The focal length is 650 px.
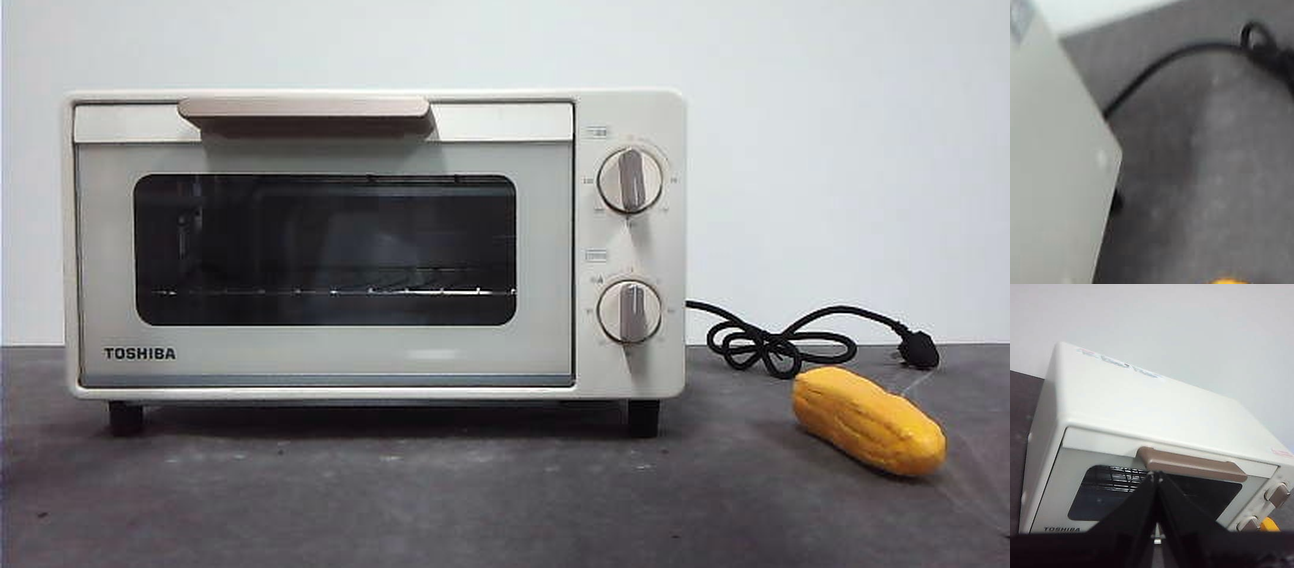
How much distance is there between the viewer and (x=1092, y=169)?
1.549 feet

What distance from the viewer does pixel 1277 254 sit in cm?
43.4

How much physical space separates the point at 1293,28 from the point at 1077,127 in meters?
0.267

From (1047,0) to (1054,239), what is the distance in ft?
1.541

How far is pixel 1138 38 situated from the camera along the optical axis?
73.8cm

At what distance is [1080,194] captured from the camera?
44.6 centimetres

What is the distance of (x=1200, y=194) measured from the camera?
0.507 meters

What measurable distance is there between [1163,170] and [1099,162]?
76 millimetres

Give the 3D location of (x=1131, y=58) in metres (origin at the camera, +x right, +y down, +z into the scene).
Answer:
(-0.022, -0.089, 0.709)

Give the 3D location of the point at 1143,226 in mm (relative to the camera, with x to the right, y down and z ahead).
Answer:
(-7, 65, 504)

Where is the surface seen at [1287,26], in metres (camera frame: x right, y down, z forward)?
(0.129, -0.110, 0.634)

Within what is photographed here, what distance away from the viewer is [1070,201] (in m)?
0.429

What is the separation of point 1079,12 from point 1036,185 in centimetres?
45.6

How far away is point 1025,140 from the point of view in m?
0.392

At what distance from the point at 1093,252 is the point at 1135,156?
0.146 metres

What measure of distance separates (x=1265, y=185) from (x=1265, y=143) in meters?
0.048

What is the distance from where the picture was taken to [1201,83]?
621mm

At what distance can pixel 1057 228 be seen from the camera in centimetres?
40.6

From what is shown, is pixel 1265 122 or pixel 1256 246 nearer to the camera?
pixel 1256 246
